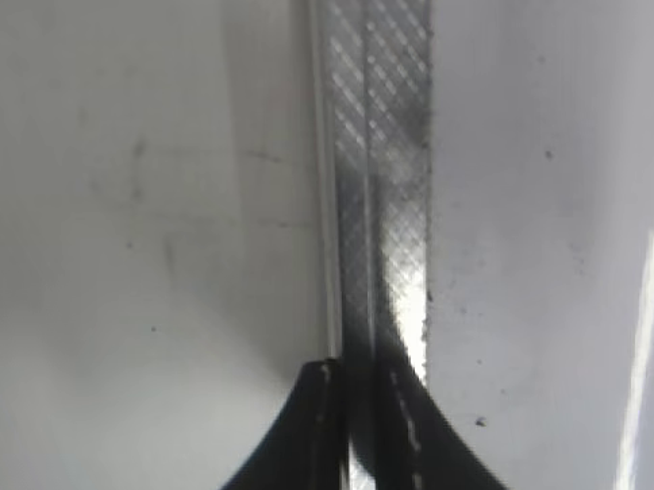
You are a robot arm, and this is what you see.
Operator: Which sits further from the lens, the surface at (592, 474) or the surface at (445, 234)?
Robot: the surface at (592, 474)
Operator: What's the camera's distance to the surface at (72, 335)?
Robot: 114 mm
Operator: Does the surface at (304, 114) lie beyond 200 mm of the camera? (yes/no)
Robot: no
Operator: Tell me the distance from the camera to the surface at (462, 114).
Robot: 105 mm
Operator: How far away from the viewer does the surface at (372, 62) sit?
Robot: 99 mm
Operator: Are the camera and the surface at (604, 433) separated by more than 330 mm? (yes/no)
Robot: no
